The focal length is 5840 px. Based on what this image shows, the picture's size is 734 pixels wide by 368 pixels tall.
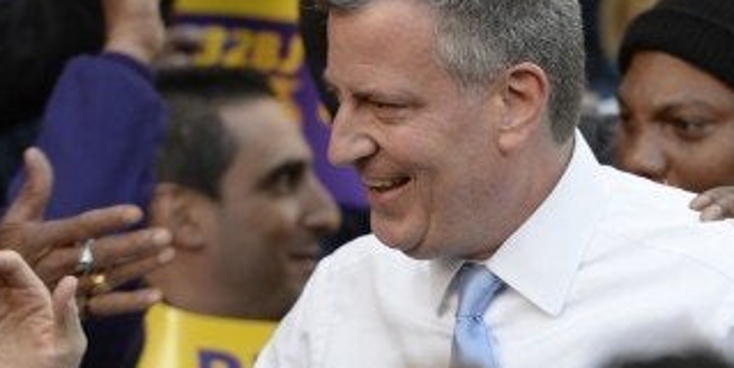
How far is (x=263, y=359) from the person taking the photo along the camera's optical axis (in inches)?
387

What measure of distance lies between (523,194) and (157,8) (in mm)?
3171

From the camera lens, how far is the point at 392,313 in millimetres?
9434

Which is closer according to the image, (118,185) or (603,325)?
(603,325)

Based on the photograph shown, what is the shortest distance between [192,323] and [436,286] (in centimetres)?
371

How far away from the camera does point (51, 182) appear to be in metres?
11.0

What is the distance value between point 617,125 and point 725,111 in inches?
32.6

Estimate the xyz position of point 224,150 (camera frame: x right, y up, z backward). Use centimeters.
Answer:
(-35, 8, -1428)

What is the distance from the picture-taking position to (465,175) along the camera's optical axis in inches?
362

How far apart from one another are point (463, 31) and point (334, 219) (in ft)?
16.0

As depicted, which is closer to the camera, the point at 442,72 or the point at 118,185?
the point at 442,72

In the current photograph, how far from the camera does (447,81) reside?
9.15 metres

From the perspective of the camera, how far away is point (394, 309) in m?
9.43

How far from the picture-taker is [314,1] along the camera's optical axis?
10280 millimetres

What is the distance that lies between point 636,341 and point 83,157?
10.3 ft

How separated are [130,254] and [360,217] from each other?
12.0ft

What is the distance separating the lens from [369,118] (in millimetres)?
9181

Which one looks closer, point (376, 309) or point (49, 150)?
point (376, 309)

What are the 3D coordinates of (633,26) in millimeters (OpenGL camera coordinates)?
(516, 305, -11308)

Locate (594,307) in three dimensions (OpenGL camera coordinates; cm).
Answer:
(35, -19, -905)

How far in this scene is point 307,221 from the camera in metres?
14.1
